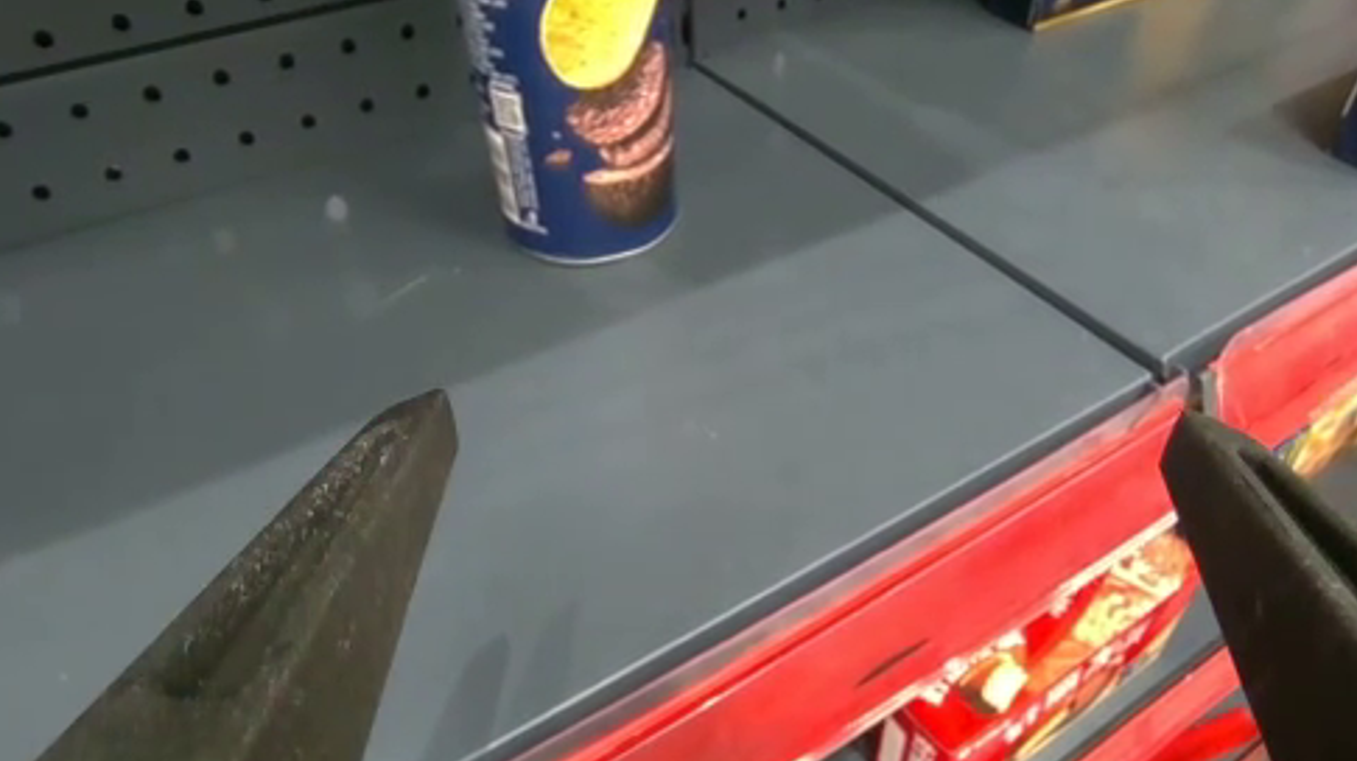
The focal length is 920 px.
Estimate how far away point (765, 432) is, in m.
0.25
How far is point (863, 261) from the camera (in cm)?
29.8
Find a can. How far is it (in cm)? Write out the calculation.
Location: (563, 26)
Opposite edges: (482, 117), (669, 113)
Size in pixels = √((669 − 482)² + (117 − 113)²) = 187 px
True size ≈ 5.5 cm
Depth = focal length × true size ÷ size in pixels = 920 × 5.5 ÷ 187 = 27.1 cm
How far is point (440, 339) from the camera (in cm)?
27.5
